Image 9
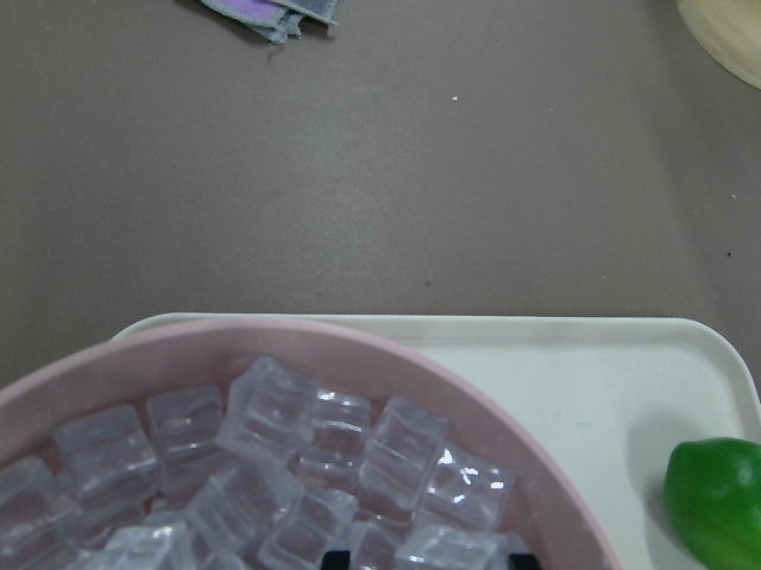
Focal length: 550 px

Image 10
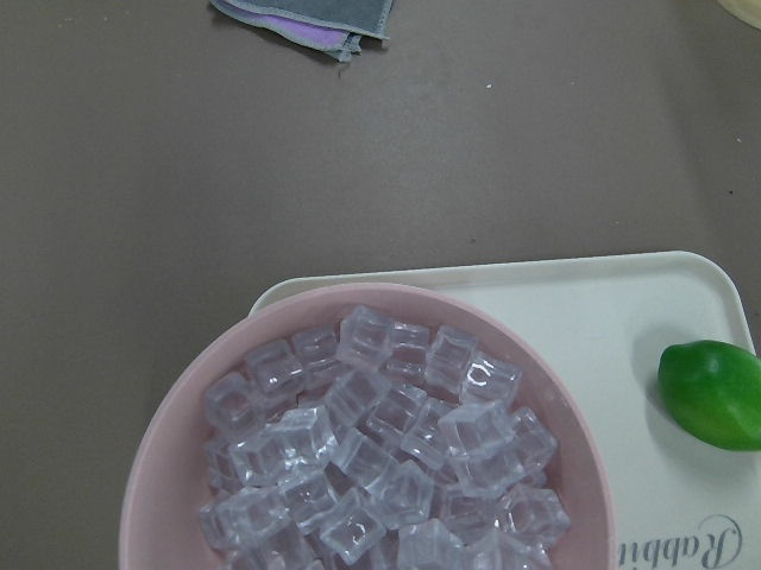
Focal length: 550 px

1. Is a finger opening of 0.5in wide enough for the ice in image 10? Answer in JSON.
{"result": false}
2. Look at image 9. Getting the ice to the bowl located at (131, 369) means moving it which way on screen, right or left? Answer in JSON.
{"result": "left"}
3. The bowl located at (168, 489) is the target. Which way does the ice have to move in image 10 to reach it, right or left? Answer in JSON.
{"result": "left"}
